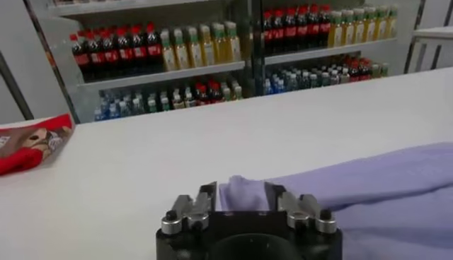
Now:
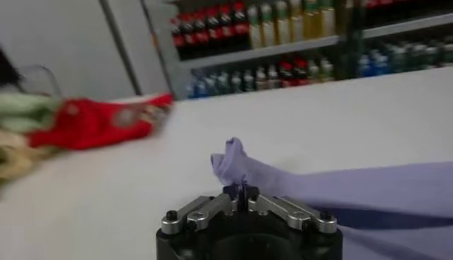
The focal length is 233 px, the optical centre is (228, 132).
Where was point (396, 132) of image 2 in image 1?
[295, 139]
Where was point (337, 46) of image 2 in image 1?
[244, 71]
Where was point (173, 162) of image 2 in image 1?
[74, 192]
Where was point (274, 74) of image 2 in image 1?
[190, 96]
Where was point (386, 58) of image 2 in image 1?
[283, 81]
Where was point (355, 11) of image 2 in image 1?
[256, 42]
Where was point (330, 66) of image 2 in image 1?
[240, 88]
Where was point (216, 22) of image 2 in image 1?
[126, 42]
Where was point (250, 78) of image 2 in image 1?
[166, 100]
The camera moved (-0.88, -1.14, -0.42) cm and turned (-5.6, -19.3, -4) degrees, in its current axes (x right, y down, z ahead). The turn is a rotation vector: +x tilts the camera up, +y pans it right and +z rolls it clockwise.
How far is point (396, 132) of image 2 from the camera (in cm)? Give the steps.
In image 1: (295, 139)
Lens distortion: small
With the camera's turn undone = (295, 139) rotated by (5.6, 19.3, 4) degrees = (393, 124)
Disparity in y = 124 - 132 = -8 px, too small to triangulate
Depth by eye ≈ 33.6 cm
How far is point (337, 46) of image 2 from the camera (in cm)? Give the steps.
In image 1: (244, 71)
Lens distortion: small
With the camera's turn undone = (244, 71) rotated by (5.6, 19.3, 4) degrees = (336, 43)
Disparity in y = 43 - 46 = -3 px, too small to triangulate
Depth by eye ≈ 117.8 cm
